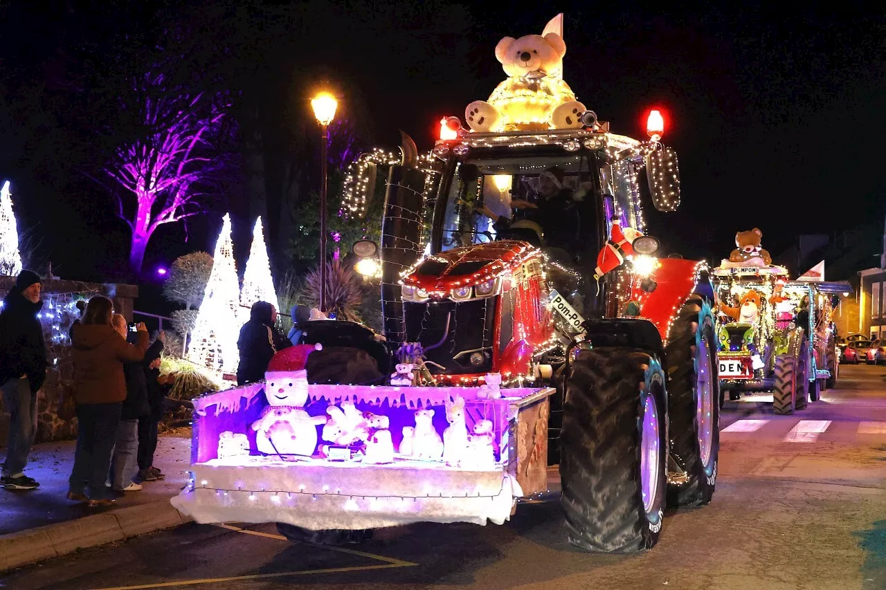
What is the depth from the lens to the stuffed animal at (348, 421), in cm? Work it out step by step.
Opposite edges: (322, 429), (368, 429)
Actual span parallel to the image plane ≈ 29.2 cm
Apparent span = 368 - 322 = 46 px
Focal length ≈ 1020 px
Depth = focal length · actual span / apparent span = 1020 · 29.2 / 46 = 647.5 cm
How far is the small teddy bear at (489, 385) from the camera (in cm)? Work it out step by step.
Opposite edges: (491, 372), (491, 399)
Actual span parallel to the image plane ≈ 16.0 cm
Apparent span = 399 - 372 = 27 px
Depth = focal length · actual span / apparent span = 1020 · 16.0 / 27 = 604.4 cm
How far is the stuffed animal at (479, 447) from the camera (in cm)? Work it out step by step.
Opposite edges: (479, 420), (479, 469)
Actual span parallel to the image plane ≈ 29.5 cm
Apparent span = 469 - 420 = 49 px
Depth = focal length · actual span / apparent span = 1020 · 29.5 / 49 = 614.1 cm
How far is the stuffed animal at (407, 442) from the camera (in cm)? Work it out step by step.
Opposite edges: (407, 426), (405, 457)
Actual span parallel to the image plane ≈ 19.8 cm
Apparent span = √((407 - 405)² + (457 - 426)²) = 31 px
Depth = focal length · actual span / apparent span = 1020 · 19.8 / 31 = 651.5 cm
